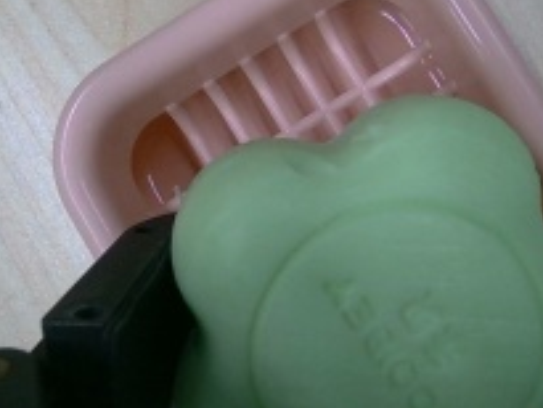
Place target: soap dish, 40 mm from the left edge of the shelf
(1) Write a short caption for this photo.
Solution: Green soap by a pink dish
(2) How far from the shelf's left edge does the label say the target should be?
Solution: 40 mm
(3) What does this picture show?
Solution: A green, flower-shaped bar of soap is in front of a pink slatted dish on a pale surface, with a black gripper part at the left.
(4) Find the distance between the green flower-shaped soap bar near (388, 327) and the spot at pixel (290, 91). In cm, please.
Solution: 6.5cm
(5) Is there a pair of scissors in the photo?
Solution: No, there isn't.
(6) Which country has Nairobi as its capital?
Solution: Kenya
